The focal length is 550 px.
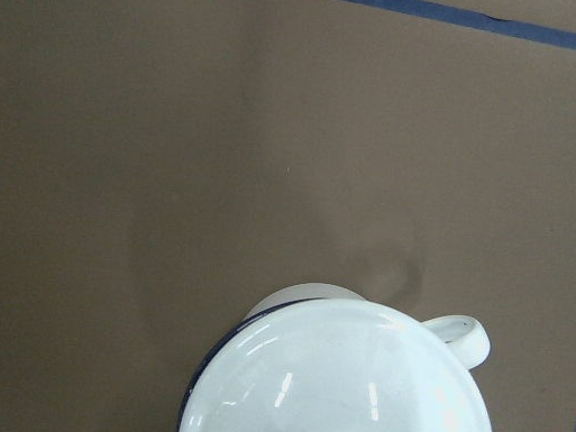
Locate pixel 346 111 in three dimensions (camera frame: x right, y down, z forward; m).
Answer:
(0.033, -0.059, 0.308)

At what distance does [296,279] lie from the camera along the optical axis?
310mm

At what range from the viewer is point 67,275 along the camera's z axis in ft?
1.049

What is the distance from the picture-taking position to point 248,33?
310mm

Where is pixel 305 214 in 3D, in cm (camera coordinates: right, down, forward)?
(1.0, -0.1, 31.0)

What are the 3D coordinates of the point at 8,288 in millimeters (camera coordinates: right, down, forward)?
(-152, 40, 322)

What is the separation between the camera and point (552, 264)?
0.988ft

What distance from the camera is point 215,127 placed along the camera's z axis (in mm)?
313

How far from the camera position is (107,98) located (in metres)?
0.317

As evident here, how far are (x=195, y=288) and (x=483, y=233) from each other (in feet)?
0.541

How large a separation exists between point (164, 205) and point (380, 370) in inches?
7.19

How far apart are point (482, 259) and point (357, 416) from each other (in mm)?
166

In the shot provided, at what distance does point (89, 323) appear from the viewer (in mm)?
319

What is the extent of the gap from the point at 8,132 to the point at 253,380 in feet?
0.745

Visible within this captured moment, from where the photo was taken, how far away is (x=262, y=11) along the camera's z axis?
0.310m

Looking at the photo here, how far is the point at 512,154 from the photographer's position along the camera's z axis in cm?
30.2

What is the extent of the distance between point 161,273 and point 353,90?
148 millimetres

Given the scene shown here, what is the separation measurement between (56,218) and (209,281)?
91 millimetres
